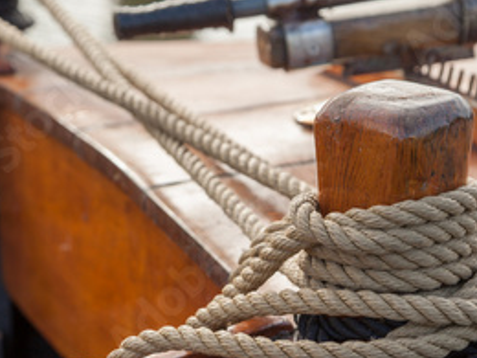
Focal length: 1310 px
Question: Would the wooden bollard near column 384, row 166 go between two walls 0.15m apart? Answer yes or no.
Answer: yes

Question: The wooden bollard near column 384, row 166 from the thick natural fiber rope near column 338, row 298, distance?
Answer: 0.092m

